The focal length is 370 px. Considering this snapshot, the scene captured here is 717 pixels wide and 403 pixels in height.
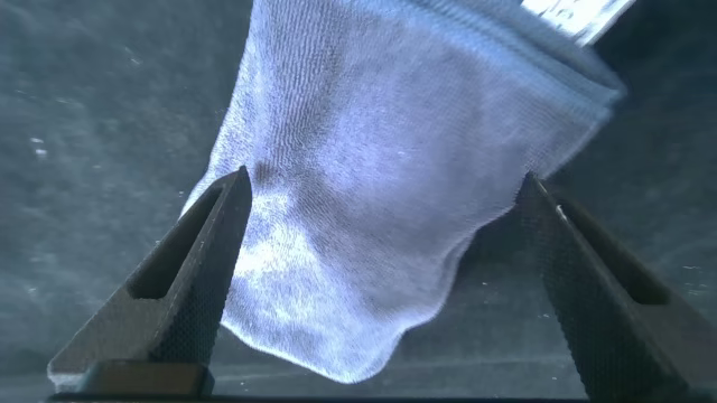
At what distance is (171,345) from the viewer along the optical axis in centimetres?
7.2

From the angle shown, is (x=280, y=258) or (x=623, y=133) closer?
(x=623, y=133)

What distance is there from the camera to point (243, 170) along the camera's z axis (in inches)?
4.84

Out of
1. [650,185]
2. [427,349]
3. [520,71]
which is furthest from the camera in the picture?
[427,349]

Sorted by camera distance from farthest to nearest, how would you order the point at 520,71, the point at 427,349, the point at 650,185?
1. the point at 427,349
2. the point at 650,185
3. the point at 520,71

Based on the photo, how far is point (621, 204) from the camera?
14.1cm

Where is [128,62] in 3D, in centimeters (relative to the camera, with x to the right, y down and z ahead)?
(-7.9, -5.0, 12.6)

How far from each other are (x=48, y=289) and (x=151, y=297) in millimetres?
198

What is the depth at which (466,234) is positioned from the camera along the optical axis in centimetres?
14.4

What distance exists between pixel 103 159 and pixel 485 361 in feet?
0.751

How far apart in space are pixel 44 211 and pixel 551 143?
0.225m

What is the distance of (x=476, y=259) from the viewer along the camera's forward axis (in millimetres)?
170

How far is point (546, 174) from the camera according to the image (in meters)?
0.127

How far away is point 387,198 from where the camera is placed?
0.448 ft

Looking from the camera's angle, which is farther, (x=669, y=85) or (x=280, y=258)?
(x=280, y=258)

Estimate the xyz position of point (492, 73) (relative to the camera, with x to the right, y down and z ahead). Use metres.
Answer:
(0.041, -0.039, 0.108)

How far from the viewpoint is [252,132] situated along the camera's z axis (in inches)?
5.20

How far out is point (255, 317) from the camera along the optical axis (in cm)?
17.1

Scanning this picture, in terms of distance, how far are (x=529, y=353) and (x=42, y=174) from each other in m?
0.267

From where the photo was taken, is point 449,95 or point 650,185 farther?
point 650,185

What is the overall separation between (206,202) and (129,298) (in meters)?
0.036

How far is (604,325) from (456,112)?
2.79 inches

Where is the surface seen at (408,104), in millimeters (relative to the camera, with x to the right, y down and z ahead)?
(17, -33, 118)
